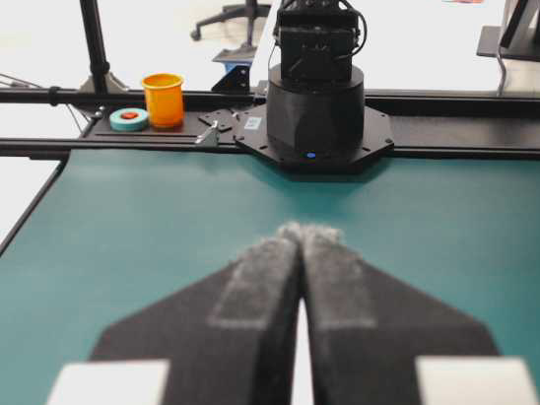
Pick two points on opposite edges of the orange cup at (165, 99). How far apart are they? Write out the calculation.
Physical size ≈ 5.0 cm
Edge pixels: (145, 101), (182, 99)
Size in pixels = sqrt((182 - 145)^2 + (101 - 99)^2) = 37 px
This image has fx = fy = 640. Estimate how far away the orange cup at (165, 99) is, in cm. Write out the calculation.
Distance from the camera = focal length * physical size / size in pixels = 640 * 5.0 / 37 = 86.5 cm
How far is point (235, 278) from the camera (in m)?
0.119
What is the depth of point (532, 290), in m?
0.600
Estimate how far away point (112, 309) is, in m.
0.097
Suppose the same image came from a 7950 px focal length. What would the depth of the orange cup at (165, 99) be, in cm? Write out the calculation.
Distance from the camera = focal length * physical size / size in pixels = 7950 * 5.0 / 37 = 1074.3 cm
